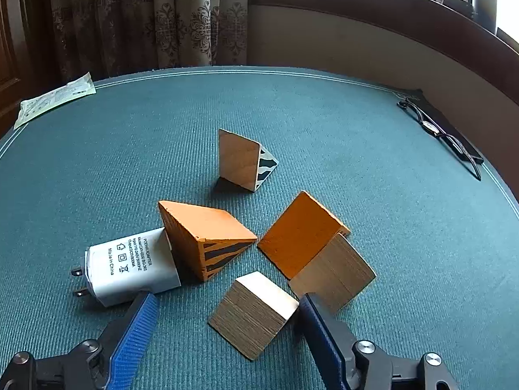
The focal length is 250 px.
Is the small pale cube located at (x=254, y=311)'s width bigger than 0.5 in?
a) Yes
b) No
a
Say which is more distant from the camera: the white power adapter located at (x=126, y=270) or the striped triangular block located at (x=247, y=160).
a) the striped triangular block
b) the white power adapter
a
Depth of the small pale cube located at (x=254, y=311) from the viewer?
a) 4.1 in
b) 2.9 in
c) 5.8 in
a
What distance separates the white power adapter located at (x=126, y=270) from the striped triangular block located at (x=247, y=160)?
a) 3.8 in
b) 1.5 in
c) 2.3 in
a
